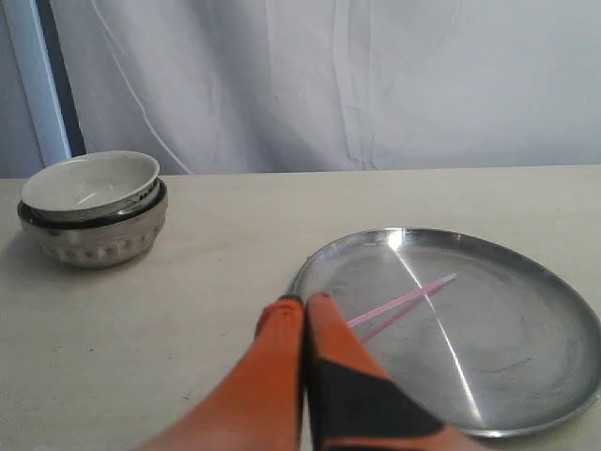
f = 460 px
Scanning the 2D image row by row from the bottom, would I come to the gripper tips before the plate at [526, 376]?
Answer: No.
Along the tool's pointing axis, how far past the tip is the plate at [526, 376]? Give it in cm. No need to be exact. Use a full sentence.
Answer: Projected onto the approach axis, the distance from the fingertips to the plate at [526, 376] comes to 19 cm.
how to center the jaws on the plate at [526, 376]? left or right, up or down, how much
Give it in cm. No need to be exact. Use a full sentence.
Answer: Lining up the fingers on the plate at [526, 376] means moving them 17 cm to the right and 18 cm down.
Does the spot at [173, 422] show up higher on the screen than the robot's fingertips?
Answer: No.
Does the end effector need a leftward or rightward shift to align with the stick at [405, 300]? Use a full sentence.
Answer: To grasp the stick at [405, 300], the jaws have to slide right.
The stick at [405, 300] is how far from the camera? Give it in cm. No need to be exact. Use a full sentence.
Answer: The distance between the lens and the stick at [405, 300] is 44 cm.
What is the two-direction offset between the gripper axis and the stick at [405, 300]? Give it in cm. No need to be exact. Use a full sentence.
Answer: Move the gripper 10 cm to the right and 17 cm down.
